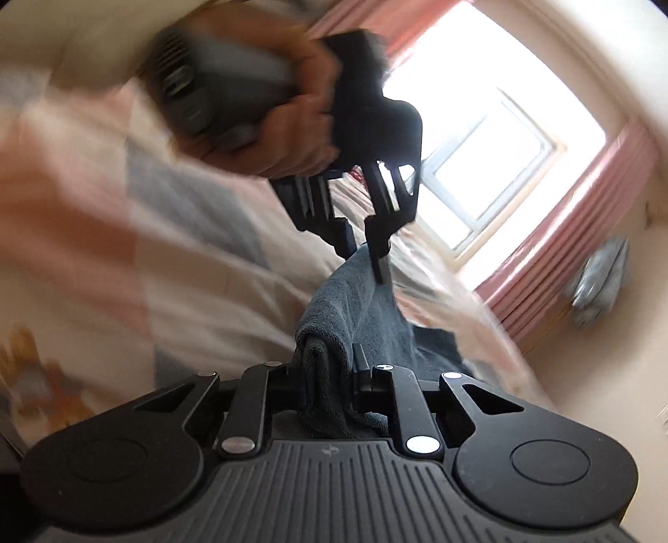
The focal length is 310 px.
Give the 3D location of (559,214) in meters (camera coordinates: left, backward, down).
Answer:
(-1.509, -1.633, -0.482)

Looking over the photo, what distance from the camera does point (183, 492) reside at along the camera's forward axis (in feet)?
0.14

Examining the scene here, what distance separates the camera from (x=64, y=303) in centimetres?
10.4

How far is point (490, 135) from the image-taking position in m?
2.40

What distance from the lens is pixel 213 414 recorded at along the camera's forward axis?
0.253 feet

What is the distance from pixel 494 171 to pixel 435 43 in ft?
4.45

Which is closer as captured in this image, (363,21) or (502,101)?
(363,21)

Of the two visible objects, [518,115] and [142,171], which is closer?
[142,171]

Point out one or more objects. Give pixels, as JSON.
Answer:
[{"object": "bright window", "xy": [492, 158]}]

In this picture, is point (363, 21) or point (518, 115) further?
point (518, 115)

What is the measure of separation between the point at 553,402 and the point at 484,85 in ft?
8.88

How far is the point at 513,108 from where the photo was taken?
2230mm

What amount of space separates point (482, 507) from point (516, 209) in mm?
2838

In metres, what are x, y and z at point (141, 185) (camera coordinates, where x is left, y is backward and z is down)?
(0.156, -0.214, -0.084)

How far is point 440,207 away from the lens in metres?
2.71

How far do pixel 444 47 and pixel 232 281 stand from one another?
3167mm

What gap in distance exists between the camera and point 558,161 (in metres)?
2.09

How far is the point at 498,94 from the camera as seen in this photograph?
2.22m
